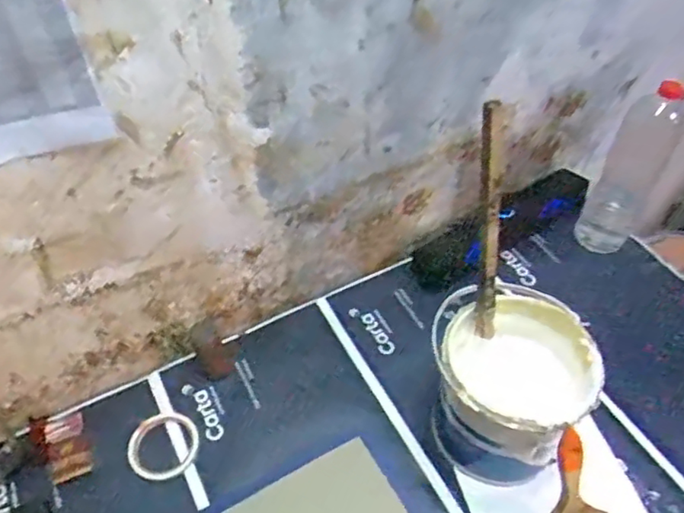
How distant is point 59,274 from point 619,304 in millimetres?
948

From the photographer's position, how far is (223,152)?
73.8 centimetres

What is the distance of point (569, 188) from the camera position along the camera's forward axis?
1.157m

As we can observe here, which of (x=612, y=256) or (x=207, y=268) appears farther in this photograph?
(x=612, y=256)

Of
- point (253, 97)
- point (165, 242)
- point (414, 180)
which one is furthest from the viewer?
point (414, 180)

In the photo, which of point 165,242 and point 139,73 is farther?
point 165,242

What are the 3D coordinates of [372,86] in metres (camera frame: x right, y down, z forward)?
(0.040, -0.226, 0.803)

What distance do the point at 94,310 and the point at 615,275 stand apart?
90.8cm

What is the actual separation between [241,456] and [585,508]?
1.509 feet

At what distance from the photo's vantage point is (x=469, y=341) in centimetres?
87.5

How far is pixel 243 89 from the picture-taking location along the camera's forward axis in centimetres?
69.8

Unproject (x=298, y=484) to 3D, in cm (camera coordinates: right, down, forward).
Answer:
(-5.2, 27.0, 71.4)

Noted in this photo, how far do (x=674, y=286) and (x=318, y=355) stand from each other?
2.221 ft

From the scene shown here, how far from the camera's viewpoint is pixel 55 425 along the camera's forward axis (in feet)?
2.833

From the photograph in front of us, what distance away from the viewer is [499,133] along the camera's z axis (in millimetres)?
1082

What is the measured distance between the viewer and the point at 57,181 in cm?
65.6

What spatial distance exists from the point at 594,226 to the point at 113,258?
2.871 ft

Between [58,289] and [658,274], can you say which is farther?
[658,274]

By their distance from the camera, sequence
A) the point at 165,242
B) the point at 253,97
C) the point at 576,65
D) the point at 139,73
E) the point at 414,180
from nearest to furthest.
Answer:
the point at 139,73, the point at 253,97, the point at 165,242, the point at 414,180, the point at 576,65

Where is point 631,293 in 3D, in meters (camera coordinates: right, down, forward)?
(0.541, 0.069, 1.130)

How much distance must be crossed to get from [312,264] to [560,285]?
484 mm

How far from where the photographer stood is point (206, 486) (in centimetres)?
83.6

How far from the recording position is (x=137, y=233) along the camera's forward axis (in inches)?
30.20
